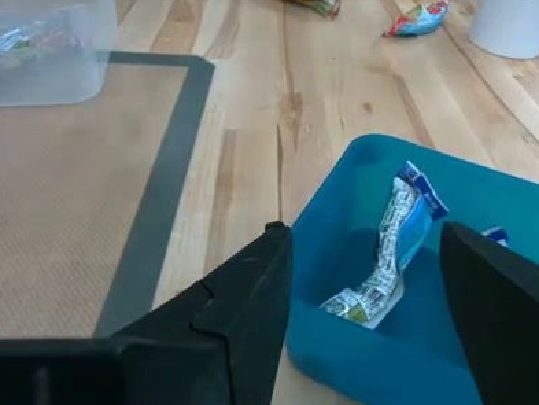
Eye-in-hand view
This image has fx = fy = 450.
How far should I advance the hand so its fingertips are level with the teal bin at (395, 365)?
Something like 1.6 inches.

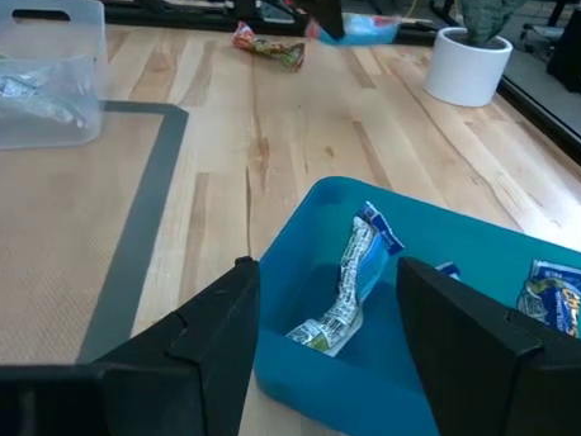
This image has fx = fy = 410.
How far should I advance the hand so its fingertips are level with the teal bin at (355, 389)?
Something like 1.6 inches.

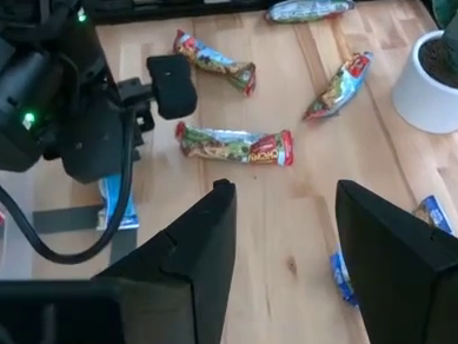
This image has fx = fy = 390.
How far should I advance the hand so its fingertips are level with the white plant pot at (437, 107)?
Something like 11.9 inches.

